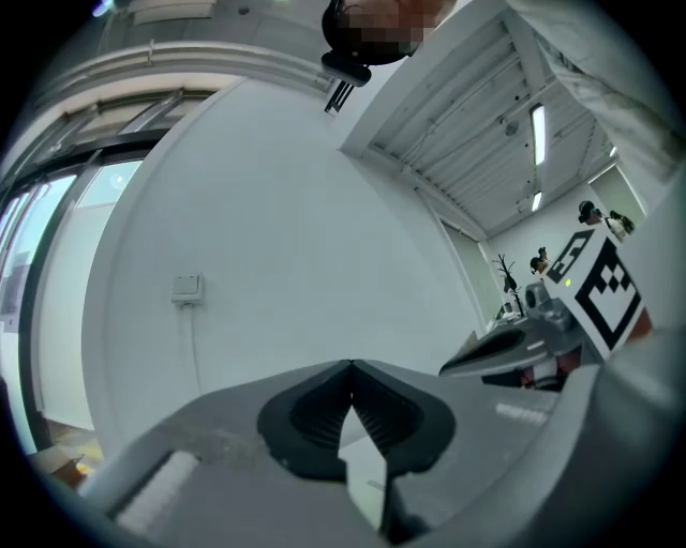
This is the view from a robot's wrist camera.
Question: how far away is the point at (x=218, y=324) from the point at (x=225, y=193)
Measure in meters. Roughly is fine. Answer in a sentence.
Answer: Between the point at (x=225, y=193) and the point at (x=218, y=324), the distance is 0.49m.

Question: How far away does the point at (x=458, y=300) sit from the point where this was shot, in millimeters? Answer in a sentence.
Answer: Seen from the camera, the point at (x=458, y=300) lies at a depth of 1137mm.

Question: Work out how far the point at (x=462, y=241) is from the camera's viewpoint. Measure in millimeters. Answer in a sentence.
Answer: Along the camera's viewing axis, the point at (x=462, y=241) is 2625mm out.

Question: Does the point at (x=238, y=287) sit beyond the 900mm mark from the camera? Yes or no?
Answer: no

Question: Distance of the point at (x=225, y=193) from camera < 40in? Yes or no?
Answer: yes

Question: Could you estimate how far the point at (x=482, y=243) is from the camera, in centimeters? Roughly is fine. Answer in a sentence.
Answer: The estimated depth of the point at (x=482, y=243) from the camera is 348cm.

